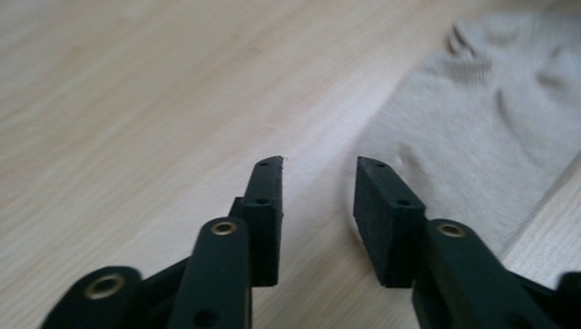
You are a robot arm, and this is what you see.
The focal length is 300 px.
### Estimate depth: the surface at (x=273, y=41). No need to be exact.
20 cm from the camera.

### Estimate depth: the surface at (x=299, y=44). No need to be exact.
20 cm from the camera.

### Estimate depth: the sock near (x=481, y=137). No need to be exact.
15 cm from the camera.

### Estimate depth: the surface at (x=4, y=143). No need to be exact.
20 cm from the camera.

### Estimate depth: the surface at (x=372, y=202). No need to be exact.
9 cm from the camera.

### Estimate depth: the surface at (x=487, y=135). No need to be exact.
15 cm from the camera.

